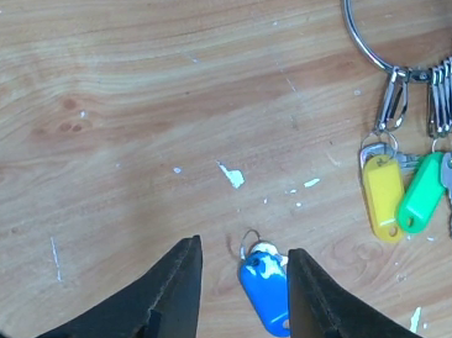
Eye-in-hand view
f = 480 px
With x counting up from the image's left edge, would assigning the green key located at (426, 190)'s x to the blue key located at (262, 274) by mistake give an x that is too small or too large?
Answer:
Too large.
If a spotlight sweeping sideways lit the green key located at (426, 190) first and then the blue key located at (262, 274), which way was it moving, left or right?
Answer:
Left.
